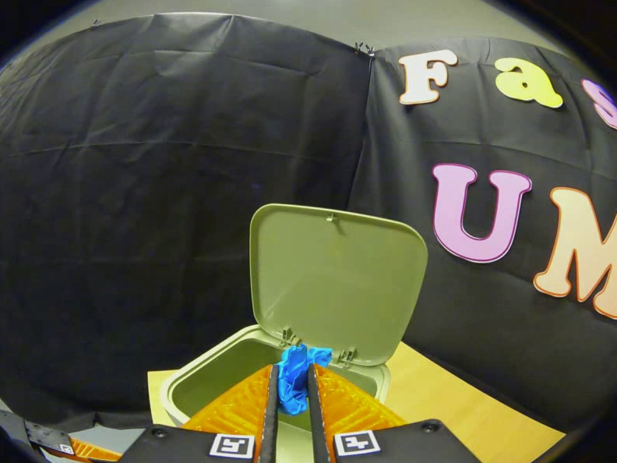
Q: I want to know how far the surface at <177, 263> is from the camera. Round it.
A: 84 cm
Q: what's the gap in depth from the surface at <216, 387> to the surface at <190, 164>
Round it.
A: 59 cm
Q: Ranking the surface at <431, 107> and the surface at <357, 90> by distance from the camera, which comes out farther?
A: The surface at <357, 90>
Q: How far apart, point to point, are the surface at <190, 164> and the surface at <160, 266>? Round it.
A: 44 cm
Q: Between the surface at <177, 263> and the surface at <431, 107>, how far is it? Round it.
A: 113 cm
